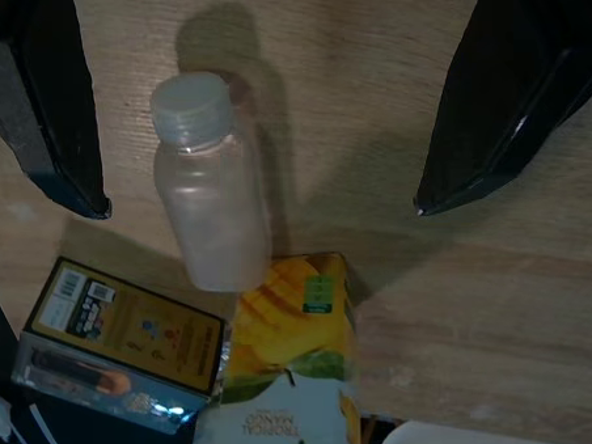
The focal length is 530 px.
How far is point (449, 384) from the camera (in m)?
0.457
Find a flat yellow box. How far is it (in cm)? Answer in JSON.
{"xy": [126, 341], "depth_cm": 39.2}
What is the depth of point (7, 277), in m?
0.441
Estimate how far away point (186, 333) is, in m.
0.416
